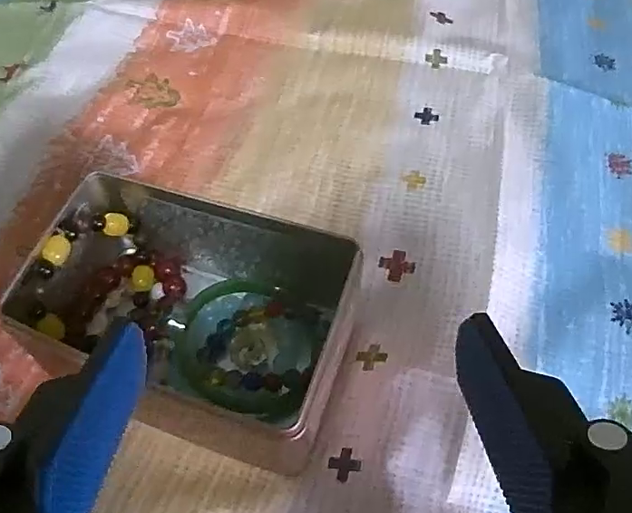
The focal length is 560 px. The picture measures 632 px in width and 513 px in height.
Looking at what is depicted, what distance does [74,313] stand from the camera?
0.268 metres

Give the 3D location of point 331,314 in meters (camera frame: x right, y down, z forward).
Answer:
(0.008, 0.029, 0.274)

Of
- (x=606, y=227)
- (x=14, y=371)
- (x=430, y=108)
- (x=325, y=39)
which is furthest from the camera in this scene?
(x=325, y=39)

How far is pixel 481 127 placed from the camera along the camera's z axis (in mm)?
351

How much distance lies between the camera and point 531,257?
30.2 cm

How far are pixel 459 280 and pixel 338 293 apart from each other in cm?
7.4

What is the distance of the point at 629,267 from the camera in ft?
0.985

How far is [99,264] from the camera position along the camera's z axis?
27.9 cm

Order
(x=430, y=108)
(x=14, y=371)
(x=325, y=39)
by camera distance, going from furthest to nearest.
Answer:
(x=325, y=39)
(x=430, y=108)
(x=14, y=371)

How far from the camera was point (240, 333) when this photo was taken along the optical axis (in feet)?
0.914

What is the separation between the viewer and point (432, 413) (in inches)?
9.89

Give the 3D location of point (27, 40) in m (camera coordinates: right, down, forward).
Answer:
(-0.247, -0.178, 0.403)

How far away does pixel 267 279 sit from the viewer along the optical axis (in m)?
0.280

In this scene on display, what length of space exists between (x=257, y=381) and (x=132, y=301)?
3.32 inches

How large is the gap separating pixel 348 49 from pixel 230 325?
0.230 meters

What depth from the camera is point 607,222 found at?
0.317 metres

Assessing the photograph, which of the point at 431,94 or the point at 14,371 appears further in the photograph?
the point at 431,94

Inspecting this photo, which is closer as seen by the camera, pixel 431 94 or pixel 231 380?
pixel 231 380

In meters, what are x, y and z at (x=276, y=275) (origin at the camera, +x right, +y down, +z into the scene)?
(-0.020, 0.009, 0.274)

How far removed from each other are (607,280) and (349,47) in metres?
0.246

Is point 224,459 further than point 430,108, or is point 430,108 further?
point 430,108

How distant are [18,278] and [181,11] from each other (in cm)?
29.0

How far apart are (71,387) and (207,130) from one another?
28.8 cm
